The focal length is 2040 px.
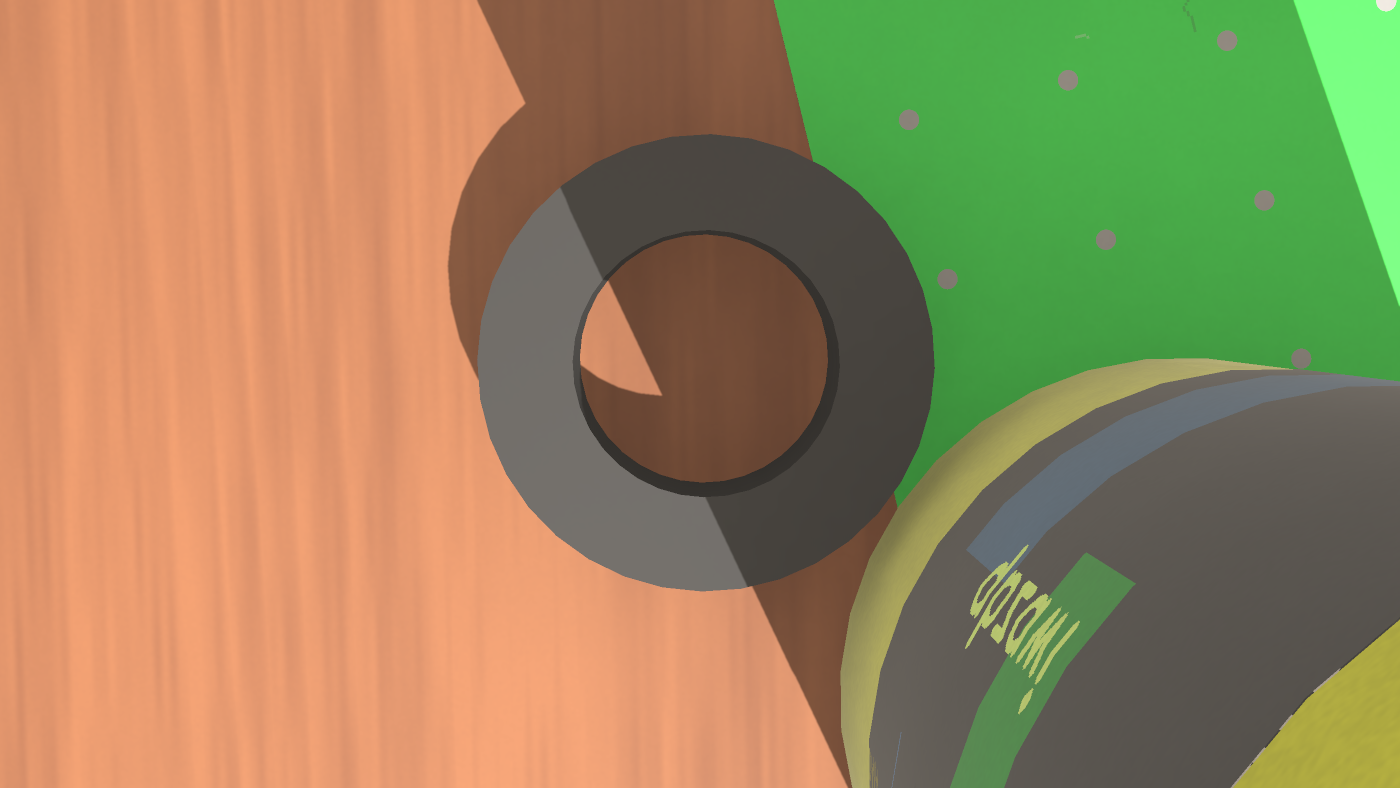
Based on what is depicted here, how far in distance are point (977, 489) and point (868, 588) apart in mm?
34

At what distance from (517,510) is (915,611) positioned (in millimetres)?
67

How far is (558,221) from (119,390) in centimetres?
6.4

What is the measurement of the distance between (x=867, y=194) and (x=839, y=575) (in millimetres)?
49

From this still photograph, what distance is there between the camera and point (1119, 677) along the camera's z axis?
0.14m

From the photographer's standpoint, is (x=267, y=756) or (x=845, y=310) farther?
(x=267, y=756)

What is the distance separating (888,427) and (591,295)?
3.9 cm

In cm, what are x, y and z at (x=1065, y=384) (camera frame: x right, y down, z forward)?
(4.6, -0.1, 25.8)

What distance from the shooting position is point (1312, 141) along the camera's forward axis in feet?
0.86

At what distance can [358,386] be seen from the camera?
10.37 inches

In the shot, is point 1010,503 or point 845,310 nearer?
point 1010,503

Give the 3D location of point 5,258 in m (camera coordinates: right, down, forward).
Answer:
(-0.089, -0.017, 0.262)

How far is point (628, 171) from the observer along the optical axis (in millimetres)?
243

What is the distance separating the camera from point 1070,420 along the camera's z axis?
8.92 inches

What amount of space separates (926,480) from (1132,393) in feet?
0.13

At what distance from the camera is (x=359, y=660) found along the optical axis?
0.870ft

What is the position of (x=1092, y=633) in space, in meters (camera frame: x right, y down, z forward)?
(0.029, 0.018, 0.151)

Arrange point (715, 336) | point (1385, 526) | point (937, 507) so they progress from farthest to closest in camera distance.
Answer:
point (715, 336) → point (937, 507) → point (1385, 526)

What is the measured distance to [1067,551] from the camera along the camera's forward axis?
17.4 cm

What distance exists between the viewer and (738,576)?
0.25 m

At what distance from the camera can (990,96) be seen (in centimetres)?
26.2

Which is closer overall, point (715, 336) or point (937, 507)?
point (937, 507)

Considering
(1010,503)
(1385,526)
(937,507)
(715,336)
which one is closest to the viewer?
(1385,526)
